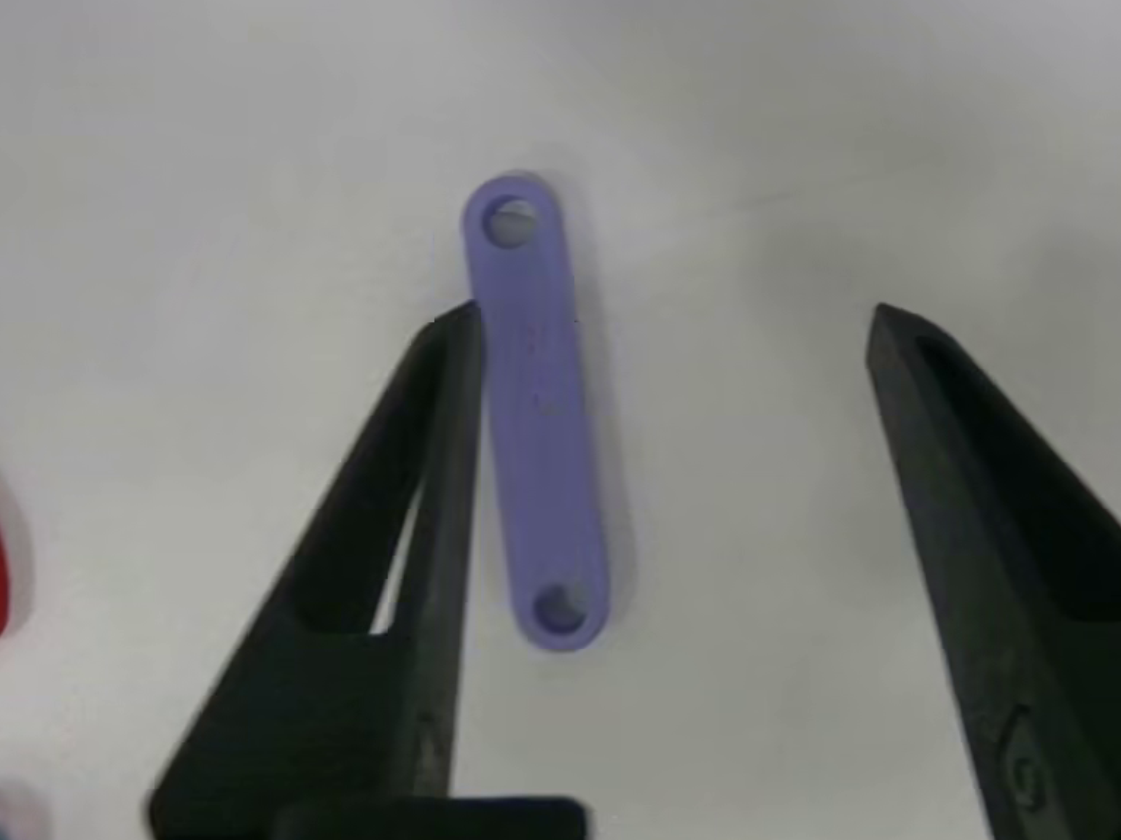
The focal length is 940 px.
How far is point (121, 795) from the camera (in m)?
0.183
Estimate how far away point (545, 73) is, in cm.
18.1
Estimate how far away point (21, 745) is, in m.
0.185
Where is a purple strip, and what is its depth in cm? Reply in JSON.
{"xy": [553, 543], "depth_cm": 17.1}
